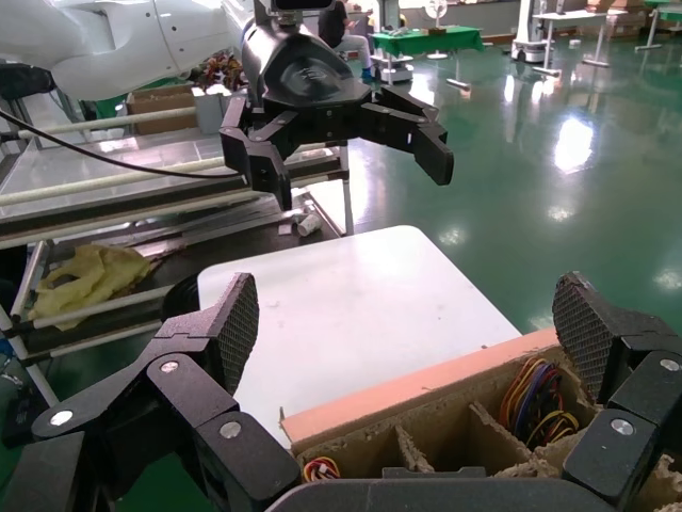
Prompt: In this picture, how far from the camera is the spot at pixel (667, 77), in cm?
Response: 516.7 cm.

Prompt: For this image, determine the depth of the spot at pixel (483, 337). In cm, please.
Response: 88.0 cm.

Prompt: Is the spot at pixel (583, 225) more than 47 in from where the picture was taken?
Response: Yes.

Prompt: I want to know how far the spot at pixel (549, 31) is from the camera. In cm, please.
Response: 606.6 cm.

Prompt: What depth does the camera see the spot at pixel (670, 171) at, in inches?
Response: 122.6 in.

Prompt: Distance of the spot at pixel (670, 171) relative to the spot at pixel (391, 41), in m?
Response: 3.279 m.

